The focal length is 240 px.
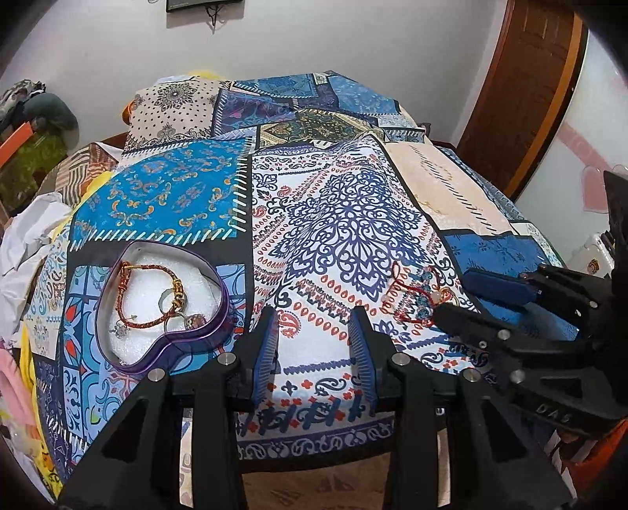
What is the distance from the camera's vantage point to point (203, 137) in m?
0.42

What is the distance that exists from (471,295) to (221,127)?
0.55m

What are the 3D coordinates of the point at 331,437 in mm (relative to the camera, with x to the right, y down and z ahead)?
(7, 80, 82)

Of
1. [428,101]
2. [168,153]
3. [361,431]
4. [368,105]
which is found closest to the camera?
[361,431]

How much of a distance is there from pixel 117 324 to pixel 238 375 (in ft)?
0.38

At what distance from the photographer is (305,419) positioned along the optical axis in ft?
0.29

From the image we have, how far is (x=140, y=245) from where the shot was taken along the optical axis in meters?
0.16

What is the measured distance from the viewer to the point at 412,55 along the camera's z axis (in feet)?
3.71

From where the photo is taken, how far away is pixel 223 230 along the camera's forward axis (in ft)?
0.69

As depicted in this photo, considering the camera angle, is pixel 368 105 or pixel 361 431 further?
pixel 368 105

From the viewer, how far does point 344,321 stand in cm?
13.1

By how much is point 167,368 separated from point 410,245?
19.3cm

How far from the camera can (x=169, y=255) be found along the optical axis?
159 millimetres

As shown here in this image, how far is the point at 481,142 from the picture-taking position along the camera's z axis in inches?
59.26

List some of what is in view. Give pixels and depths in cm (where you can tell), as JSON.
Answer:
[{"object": "red braided bracelet", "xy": [123, 298]}, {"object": "purple heart-shaped tin", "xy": [165, 353], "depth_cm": 11.8}, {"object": "patchwork quilt", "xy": [345, 220], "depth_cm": 17.6}, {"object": "wooden door", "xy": [522, 98]}]

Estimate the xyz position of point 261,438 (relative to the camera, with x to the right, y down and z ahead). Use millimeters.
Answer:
(-24, 82, 82)

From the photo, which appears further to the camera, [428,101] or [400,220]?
[428,101]

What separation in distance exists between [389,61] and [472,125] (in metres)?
0.97
